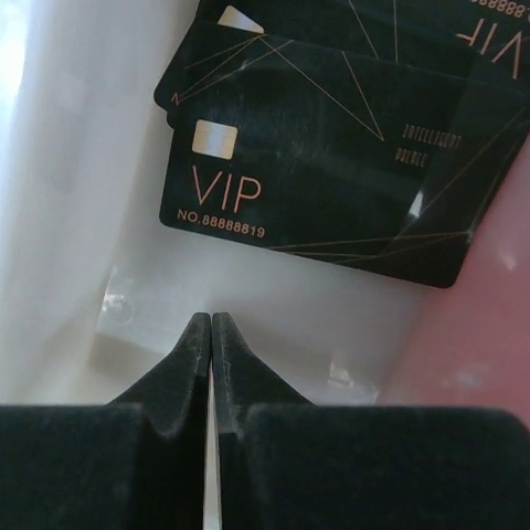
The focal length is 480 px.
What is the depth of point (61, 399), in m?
0.161
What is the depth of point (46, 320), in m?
0.122
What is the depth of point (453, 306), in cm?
15.0
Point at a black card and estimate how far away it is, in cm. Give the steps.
Location: (342, 149)
Edge pixels: (178, 121), (491, 191)
Apparent size = √((491 − 178)² + (191 − 121)²) = 321 px
True size ≈ 8.8 cm
Distance from the camera = focal length × true size / apparent size = 480 × 8.8 / 321 = 13.2 cm
